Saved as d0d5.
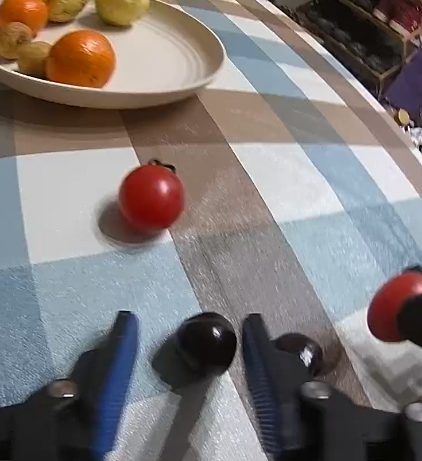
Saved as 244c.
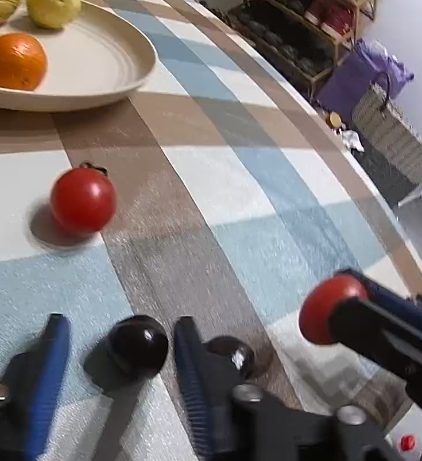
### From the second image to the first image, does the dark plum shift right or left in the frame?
Right

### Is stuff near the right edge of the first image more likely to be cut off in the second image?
No

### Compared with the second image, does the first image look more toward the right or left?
Left

